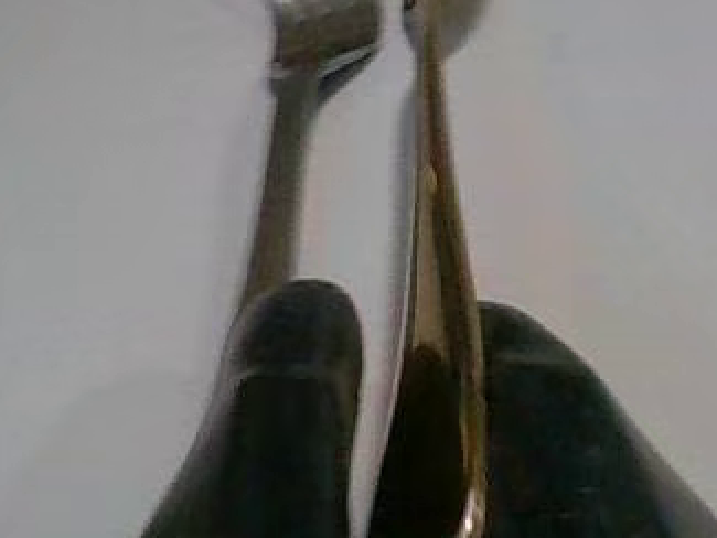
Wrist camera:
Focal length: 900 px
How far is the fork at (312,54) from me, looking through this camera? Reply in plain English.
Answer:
From the viewpoint of this photo, the fork at (312,54) is 0.176 metres away.
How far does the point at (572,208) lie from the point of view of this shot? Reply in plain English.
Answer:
Measured from the camera, the point at (572,208) is 0.125 metres away.
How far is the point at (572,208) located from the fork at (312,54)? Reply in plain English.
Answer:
The Euclidean distance from the point at (572,208) to the fork at (312,54) measures 0.072 metres.
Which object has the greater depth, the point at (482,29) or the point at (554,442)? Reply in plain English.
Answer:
Comparing the point at (554,442) and the point at (482,29), the more distant object is the point at (482,29).
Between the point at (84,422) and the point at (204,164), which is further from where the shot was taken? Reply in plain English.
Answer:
Of the point at (204,164) and the point at (84,422), the camera is farther from the point at (204,164).
